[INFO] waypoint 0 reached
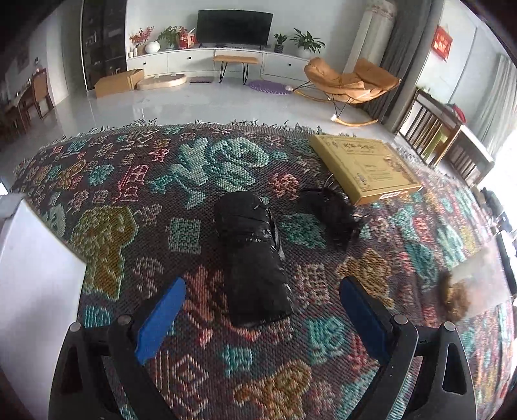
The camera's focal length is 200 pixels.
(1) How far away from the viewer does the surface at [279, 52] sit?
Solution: Maybe 173.5 cm.
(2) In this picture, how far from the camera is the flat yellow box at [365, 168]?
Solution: 24.5 cm.
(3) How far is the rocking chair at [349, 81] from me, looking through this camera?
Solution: Close to 121.3 cm.
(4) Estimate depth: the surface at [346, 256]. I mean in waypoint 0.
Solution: Roughly 18.5 cm from the viewpoint.
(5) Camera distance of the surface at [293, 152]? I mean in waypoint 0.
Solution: About 26.4 cm from the camera.
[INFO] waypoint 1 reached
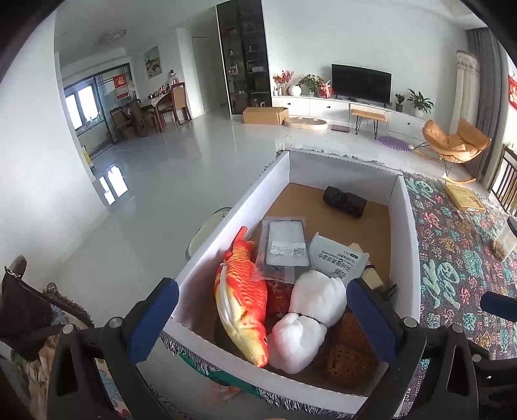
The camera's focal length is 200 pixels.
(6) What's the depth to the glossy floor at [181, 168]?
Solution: That's 204.4 cm.
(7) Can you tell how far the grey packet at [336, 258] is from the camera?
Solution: 30.5 cm, roughly.
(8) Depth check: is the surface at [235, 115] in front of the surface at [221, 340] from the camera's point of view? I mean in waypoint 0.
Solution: Nope.
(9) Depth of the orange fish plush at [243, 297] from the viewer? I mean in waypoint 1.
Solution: That's 22.0 cm.
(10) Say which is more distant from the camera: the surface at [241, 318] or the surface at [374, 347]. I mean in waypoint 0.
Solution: The surface at [241, 318] is further.
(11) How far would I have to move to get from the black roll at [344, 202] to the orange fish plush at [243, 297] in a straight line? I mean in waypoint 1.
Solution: ~33.0 cm
